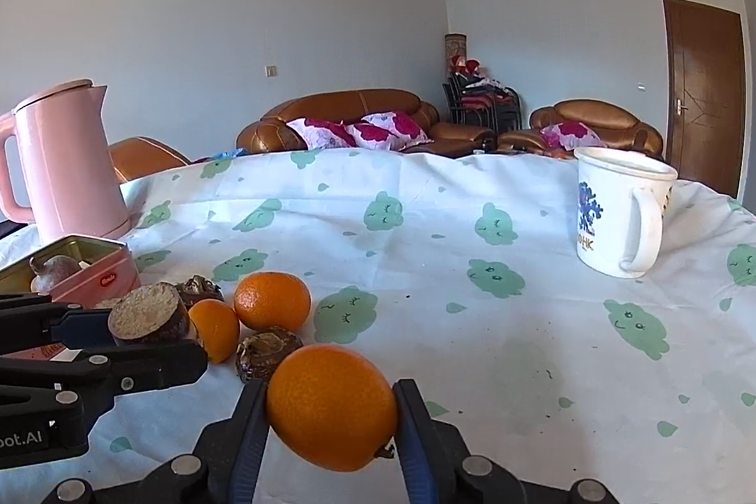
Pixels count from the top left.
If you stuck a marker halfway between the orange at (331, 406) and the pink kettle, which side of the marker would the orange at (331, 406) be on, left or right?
right
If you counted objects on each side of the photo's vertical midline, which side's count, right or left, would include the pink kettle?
left
